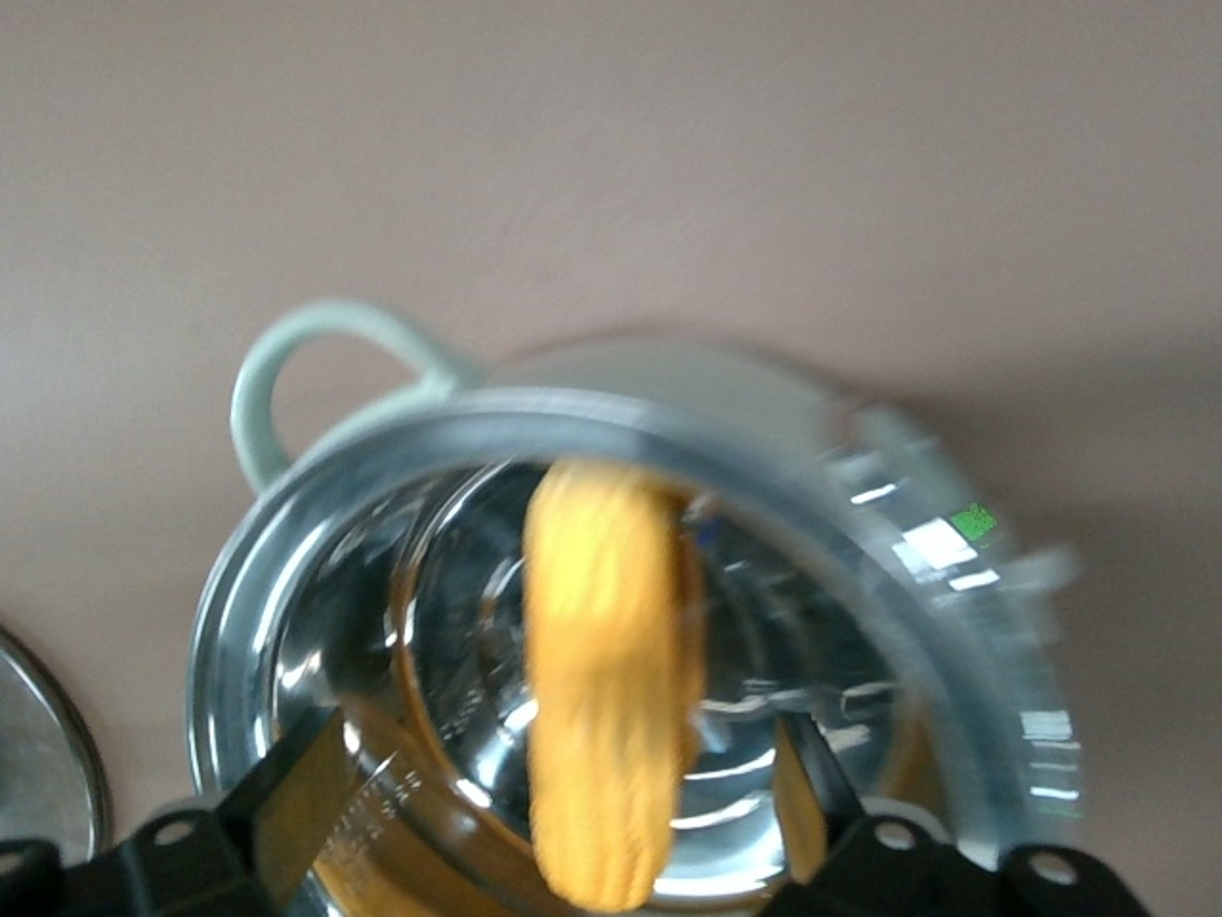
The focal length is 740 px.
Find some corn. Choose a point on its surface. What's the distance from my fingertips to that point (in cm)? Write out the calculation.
Where the fingertips would meet: pixel (567, 730), depth ≈ 16.4 cm
Corn: pixel (613, 658), depth ≈ 20.4 cm
Ahead = object depth - fingertip depth = 20.4 - 16.4 = 4.0 cm
Right of the fingertips ≈ 1.0 cm
Down from the fingertips ≈ -0.5 cm
Straight-line distance = sqrt(ahead^2 + right^2 + down^2) = sqrt(4.0^2 + 1.0^2 + (-0.5)^2) = 4.2 cm
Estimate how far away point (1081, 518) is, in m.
0.264
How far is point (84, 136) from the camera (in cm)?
33.6
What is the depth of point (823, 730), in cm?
24.3
